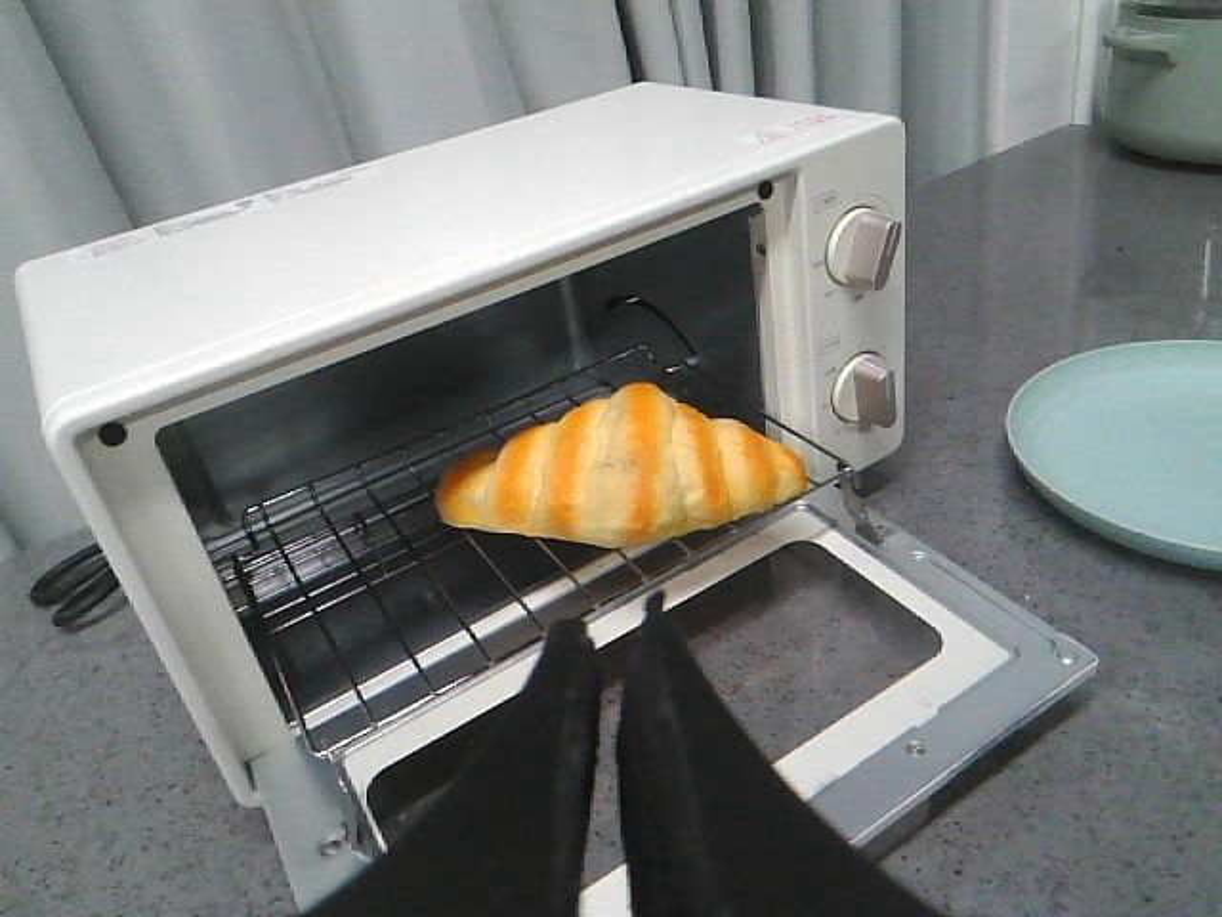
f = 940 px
<question>distance from camera to the plate near <1114, 430>? Round it. Use a full sentence.</question>
<answer>The distance from the camera to the plate near <1114, 430> is 21 in.</answer>
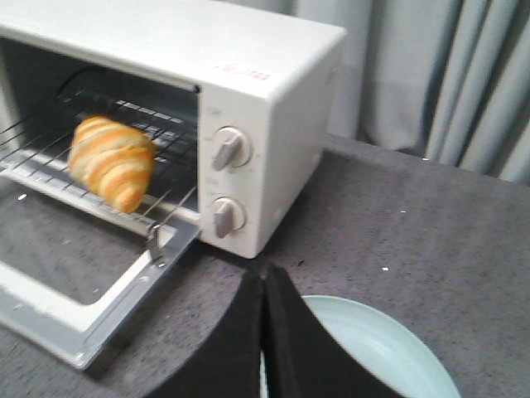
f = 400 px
<question>distance from camera to the plate near <382, 344>? Round it. Use a full sentence.</question>
<answer>The distance from the camera to the plate near <382, 344> is 14 in.</answer>
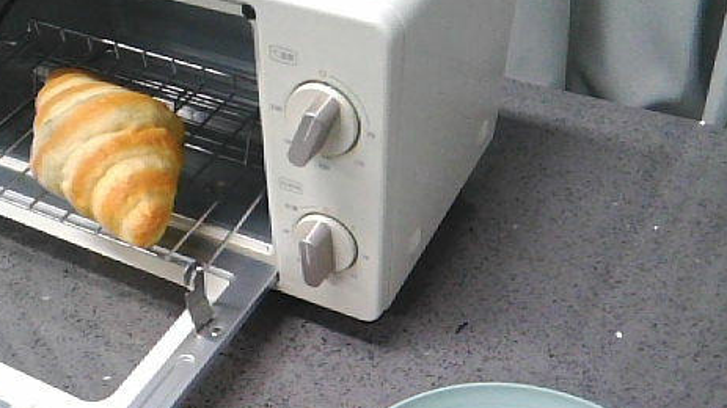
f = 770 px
<question>distance from camera to the bread near <109, 142>? Round it. Use a full sentence.</question>
<answer>The distance from the camera to the bread near <109, 142> is 16 in.</answer>
